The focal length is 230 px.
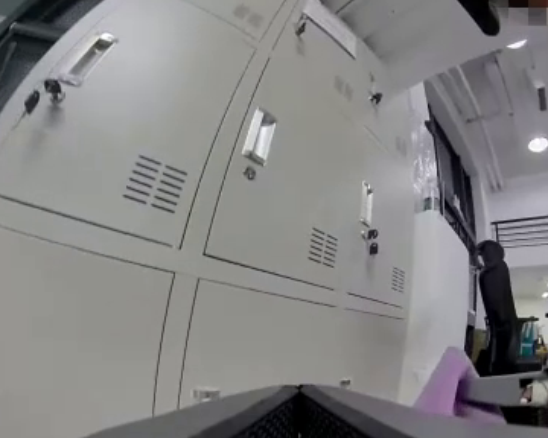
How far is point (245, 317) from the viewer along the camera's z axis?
30.9 cm

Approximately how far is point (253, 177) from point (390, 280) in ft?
1.40

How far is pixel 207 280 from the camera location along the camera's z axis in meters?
0.29

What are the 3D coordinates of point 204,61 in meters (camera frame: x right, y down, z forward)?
(-0.119, -0.272, 0.367)

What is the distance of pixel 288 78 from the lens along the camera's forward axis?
46.9cm

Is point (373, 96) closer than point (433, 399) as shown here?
No

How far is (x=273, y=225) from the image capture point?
0.37m

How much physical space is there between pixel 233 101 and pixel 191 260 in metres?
0.27

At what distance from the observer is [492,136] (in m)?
3.62

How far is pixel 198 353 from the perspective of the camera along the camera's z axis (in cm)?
26.0

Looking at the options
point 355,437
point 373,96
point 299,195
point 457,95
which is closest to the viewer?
point 355,437

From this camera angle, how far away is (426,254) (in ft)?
2.02

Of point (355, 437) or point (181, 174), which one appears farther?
point (181, 174)

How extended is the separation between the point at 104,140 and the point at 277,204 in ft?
0.86

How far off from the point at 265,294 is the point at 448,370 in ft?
0.87

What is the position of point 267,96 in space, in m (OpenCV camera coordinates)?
(-0.015, -0.231, 0.424)

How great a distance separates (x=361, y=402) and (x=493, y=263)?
1.56m

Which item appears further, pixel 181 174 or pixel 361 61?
pixel 361 61

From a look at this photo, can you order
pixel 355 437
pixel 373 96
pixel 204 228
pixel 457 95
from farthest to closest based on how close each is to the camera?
pixel 457 95 > pixel 373 96 > pixel 204 228 > pixel 355 437

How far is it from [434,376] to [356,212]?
14.60 inches

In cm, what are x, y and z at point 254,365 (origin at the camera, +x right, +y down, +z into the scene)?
(-3.2, 21.5, 29.5)

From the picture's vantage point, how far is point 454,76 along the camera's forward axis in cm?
309.4

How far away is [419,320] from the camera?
1.784ft
